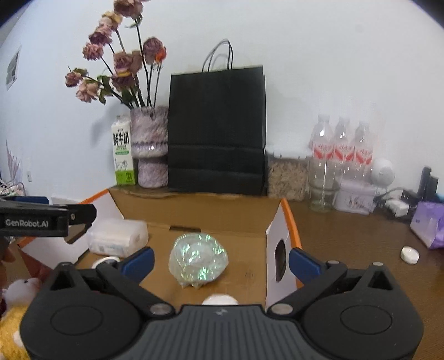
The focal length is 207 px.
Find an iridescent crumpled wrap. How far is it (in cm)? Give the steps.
Location: (198, 260)
Endpoints: (177, 238), (215, 280)
Apparent span = √((215 - 177)² + (280 - 238)²) = 57 px
Actual span ≈ 6.2 cm
Depth = focal length · actual span / apparent span = 207 · 6.2 / 57 = 22.5 cm
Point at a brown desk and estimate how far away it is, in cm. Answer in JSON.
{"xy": [346, 236], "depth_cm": 33.8}
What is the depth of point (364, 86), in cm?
42.5
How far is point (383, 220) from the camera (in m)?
0.39
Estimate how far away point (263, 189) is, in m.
0.53
